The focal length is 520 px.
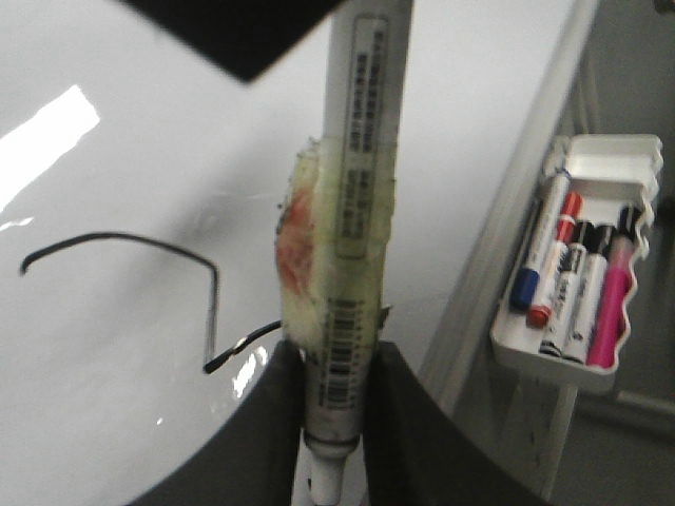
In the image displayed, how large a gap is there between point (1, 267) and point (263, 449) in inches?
5.79

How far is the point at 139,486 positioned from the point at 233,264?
83 millimetres

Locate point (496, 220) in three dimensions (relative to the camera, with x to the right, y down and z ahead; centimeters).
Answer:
(8.1, -0.6, 26.6)

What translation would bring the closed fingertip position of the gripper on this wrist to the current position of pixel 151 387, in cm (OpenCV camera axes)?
(-6.3, 2.0, 6.3)

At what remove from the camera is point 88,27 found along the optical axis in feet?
0.750

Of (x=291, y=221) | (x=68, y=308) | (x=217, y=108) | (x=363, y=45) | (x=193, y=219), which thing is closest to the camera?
(x=363, y=45)

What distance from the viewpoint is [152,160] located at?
0.213 metres

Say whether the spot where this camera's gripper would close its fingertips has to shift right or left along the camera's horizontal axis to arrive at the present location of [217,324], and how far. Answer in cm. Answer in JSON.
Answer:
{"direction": "left", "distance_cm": 4.5}

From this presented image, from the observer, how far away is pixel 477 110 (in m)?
0.308

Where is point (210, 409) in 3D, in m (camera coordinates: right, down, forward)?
(-0.045, 0.062, 0.184)

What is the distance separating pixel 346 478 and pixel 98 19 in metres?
0.219

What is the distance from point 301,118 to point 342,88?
16.4 centimetres

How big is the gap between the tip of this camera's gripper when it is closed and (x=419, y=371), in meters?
0.113

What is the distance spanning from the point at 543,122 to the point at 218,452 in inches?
11.56

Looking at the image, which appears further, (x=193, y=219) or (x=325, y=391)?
(x=193, y=219)

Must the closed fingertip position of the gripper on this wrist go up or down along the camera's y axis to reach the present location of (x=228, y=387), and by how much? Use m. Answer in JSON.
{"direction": "down", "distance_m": 0.023}

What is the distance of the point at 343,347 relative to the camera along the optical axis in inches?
4.13

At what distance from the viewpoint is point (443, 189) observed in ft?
0.885

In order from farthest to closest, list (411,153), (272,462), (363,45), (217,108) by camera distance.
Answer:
(411,153), (217,108), (363,45), (272,462)

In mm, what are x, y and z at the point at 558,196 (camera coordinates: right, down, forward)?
(199, -32, 473)

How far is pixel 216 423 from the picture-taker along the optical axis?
18.2cm

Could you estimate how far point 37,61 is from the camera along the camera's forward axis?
0.696 ft

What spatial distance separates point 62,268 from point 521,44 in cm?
31.6

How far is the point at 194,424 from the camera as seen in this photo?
180 mm

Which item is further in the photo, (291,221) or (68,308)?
(68,308)

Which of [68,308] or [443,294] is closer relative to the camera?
[68,308]

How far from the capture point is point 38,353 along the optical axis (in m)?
0.170
